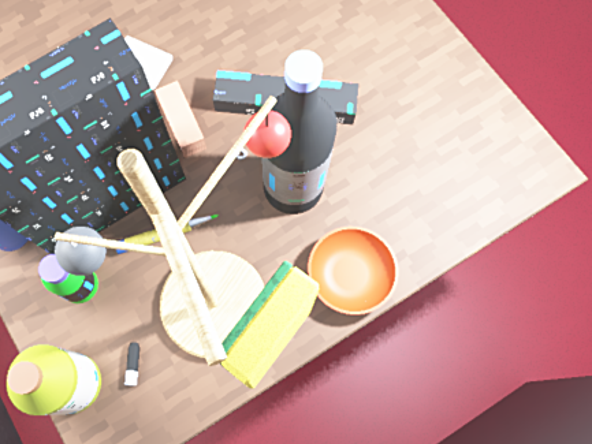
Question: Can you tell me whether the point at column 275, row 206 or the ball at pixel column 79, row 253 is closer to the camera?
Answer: The ball at pixel column 79, row 253 is closest.

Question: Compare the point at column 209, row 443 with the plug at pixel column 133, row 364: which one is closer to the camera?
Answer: the plug at pixel column 133, row 364

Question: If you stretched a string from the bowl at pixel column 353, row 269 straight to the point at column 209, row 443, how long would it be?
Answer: They're about 30.2 in apart.

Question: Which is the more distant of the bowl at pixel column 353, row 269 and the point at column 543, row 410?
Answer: Looks like the point at column 543, row 410.

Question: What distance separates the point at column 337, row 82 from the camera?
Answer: Maybe 32.3 in.

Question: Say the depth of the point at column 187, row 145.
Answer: Roughly 31.2 in from the viewpoint.

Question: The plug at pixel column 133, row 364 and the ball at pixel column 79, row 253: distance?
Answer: I'd say 10.1 in.

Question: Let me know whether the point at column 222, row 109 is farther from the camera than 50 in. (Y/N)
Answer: N

